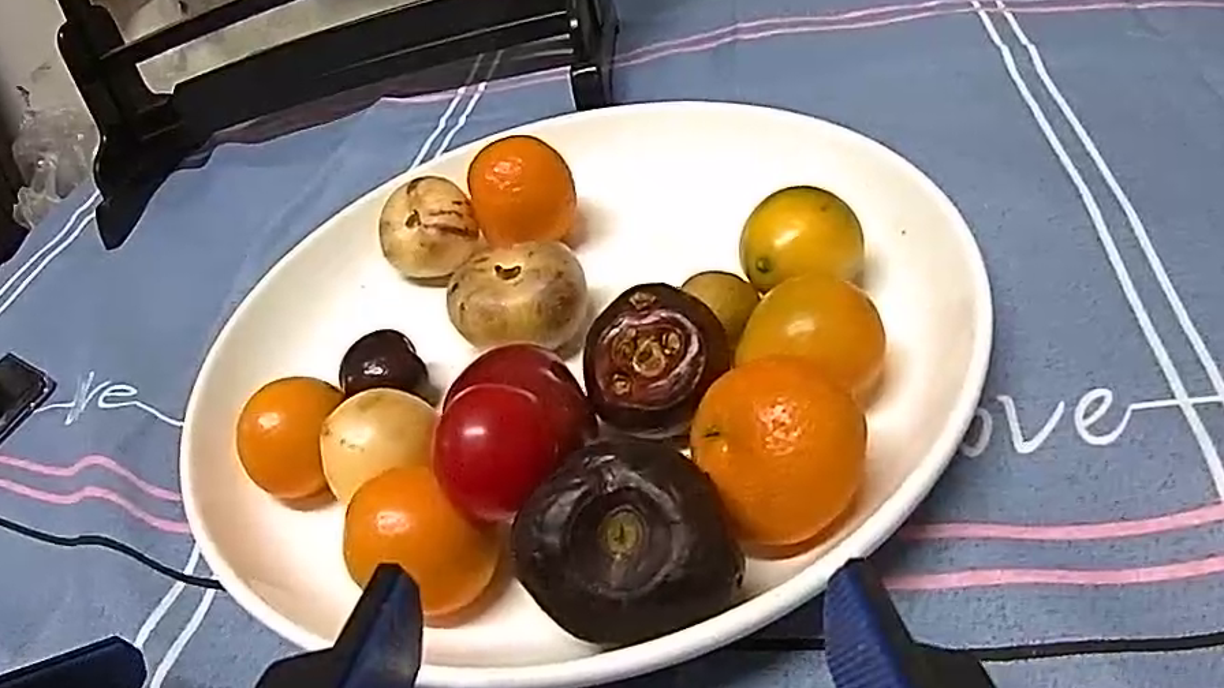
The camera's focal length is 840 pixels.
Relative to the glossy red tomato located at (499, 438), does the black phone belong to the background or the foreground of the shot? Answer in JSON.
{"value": "the background"}
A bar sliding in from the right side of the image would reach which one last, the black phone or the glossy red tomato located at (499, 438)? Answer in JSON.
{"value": "the black phone"}
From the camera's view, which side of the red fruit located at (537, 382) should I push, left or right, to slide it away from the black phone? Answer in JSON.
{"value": "left"}
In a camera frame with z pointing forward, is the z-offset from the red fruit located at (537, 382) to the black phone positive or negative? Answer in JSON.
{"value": "positive"}
